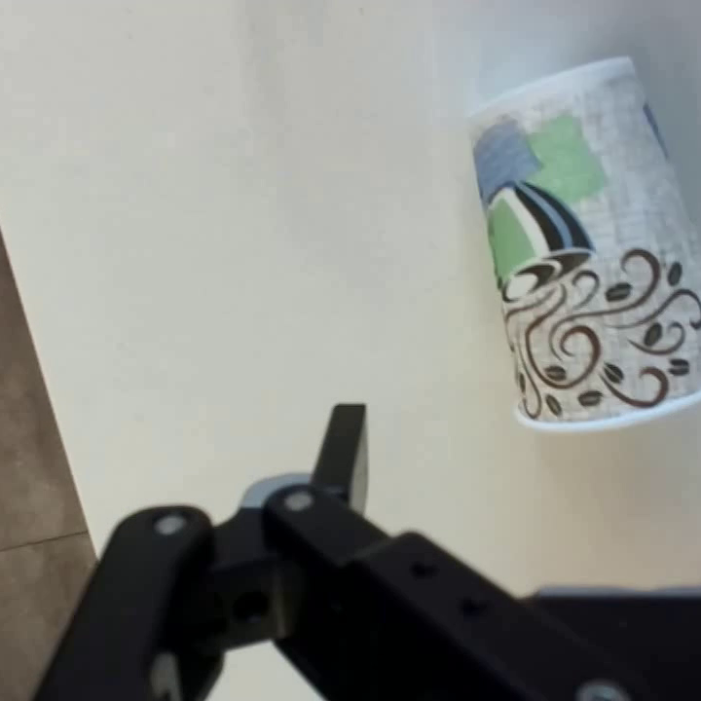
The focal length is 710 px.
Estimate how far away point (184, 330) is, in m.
0.28
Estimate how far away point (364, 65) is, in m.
0.27
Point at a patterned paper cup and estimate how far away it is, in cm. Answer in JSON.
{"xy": [622, 339], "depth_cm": 23.4}
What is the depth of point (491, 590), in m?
0.09
